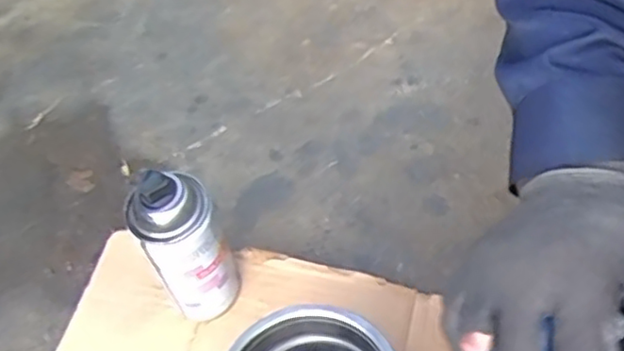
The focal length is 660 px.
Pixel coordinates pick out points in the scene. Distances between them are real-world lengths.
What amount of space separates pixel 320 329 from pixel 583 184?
0.569ft

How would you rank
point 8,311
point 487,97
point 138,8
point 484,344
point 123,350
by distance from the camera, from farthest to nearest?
1. point 138,8
2. point 487,97
3. point 8,311
4. point 123,350
5. point 484,344

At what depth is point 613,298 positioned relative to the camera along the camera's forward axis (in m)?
0.28

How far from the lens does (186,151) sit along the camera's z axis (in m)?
0.68

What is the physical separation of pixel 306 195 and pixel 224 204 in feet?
0.26

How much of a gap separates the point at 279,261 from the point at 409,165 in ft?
0.53

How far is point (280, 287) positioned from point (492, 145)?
0.25 metres

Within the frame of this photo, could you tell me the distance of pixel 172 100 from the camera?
2.395ft

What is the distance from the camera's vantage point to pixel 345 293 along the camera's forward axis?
0.54m

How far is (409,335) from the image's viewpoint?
20.63 inches

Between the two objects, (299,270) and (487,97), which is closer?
(299,270)

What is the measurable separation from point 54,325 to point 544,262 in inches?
17.54

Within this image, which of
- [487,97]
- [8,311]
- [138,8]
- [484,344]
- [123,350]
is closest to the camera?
[484,344]

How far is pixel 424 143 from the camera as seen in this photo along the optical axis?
64.7 cm

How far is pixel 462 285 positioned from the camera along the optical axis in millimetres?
328

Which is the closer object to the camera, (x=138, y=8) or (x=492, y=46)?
(x=492, y=46)

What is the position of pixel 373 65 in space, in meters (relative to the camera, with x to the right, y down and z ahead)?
(0.067, -0.119, 0.713)

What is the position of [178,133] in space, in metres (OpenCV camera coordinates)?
(-0.142, -0.045, 0.702)

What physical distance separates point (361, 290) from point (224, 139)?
233 mm

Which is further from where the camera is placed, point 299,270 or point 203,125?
point 203,125

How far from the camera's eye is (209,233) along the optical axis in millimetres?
460

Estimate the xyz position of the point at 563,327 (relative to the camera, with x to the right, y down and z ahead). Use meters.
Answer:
(0.105, 0.064, 0.276)

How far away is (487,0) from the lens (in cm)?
77.4
